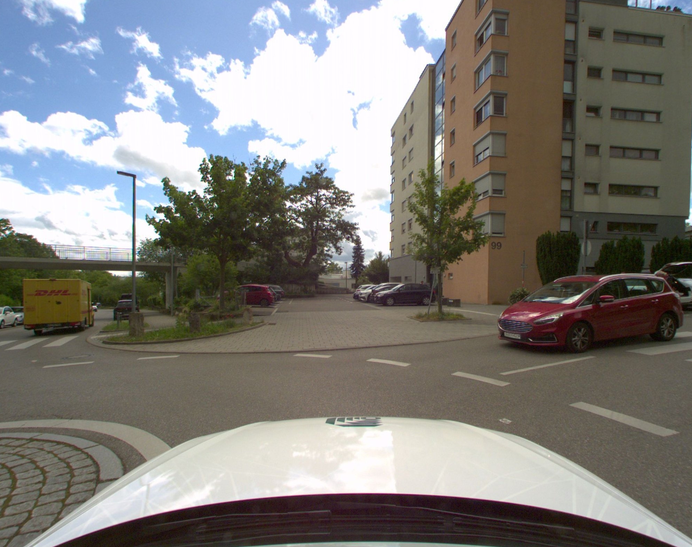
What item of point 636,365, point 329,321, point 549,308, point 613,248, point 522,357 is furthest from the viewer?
point 613,248

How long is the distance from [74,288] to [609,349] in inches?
829

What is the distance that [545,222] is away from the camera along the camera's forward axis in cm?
2376

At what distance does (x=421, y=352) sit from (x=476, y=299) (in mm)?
18448

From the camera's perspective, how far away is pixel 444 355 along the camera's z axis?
733cm

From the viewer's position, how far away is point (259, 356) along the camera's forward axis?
8.24 meters

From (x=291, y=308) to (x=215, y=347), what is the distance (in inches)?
492

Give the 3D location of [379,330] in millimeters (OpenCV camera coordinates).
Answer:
(1141, 1933, 11514)

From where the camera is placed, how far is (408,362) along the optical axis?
6896 millimetres

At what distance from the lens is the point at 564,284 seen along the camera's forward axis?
841 centimetres

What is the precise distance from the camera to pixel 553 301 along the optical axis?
7.79 meters

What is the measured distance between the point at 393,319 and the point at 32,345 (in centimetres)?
1372

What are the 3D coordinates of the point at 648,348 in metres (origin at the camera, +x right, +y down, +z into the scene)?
(6.48, 1.60, 7.12)

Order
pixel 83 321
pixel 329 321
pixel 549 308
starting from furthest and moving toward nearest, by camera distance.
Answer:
pixel 83 321, pixel 329 321, pixel 549 308

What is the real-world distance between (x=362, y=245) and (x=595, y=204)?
163ft

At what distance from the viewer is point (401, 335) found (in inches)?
404

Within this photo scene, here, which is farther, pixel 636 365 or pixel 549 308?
pixel 549 308

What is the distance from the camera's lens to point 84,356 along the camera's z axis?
9.70m

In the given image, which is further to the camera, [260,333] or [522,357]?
[260,333]

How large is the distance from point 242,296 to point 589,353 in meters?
19.4

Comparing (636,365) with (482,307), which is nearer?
(636,365)

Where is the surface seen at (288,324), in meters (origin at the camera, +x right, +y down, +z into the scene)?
(-2.41, 2.13, 14.16)

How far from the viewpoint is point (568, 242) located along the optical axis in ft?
57.8
